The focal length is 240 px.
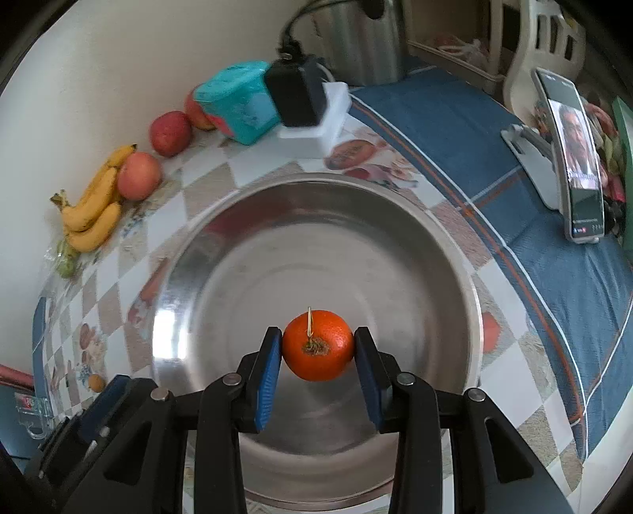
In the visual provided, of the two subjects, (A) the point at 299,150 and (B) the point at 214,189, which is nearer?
(A) the point at 299,150

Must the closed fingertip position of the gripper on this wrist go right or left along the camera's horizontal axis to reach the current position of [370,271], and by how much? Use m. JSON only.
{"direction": "right", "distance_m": 0.038}

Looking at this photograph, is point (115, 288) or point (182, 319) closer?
point (182, 319)

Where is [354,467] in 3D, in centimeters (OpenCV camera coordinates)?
(2.5, 12.6, 11.7)

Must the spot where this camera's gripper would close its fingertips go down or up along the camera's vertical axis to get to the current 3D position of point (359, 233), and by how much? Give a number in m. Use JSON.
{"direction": "up", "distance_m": 0.065}

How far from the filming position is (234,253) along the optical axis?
201 millimetres

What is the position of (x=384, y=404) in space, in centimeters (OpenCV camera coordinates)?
(2.3, 4.4, 7.0)

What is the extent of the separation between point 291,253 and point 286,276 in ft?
0.063

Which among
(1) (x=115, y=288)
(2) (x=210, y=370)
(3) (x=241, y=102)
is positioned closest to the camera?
(2) (x=210, y=370)

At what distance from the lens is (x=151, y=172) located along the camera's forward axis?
262 millimetres

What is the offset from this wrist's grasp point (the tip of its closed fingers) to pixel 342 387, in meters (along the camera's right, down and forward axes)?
(0.017, 0.041, 0.020)

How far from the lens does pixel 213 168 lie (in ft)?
0.851

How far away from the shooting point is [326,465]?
0.125 m

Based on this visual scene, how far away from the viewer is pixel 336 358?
0.356 feet

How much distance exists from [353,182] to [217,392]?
151 millimetres

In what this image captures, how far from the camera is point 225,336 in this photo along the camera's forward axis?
0.182 metres

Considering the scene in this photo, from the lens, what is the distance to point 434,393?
0.222 ft

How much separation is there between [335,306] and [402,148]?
0.539 ft

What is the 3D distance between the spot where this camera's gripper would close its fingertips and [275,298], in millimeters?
64

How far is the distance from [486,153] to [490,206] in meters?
0.073

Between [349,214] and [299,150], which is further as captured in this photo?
[299,150]

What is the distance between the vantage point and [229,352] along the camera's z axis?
17.7 centimetres

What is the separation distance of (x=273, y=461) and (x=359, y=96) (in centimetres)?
39.2

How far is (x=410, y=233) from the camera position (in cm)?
14.9

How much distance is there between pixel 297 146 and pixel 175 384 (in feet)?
0.791

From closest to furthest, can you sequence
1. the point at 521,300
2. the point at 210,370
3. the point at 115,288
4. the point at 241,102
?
the point at 521,300 < the point at 210,370 < the point at 241,102 < the point at 115,288

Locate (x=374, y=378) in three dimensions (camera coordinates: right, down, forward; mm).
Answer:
(22, 39, 81)
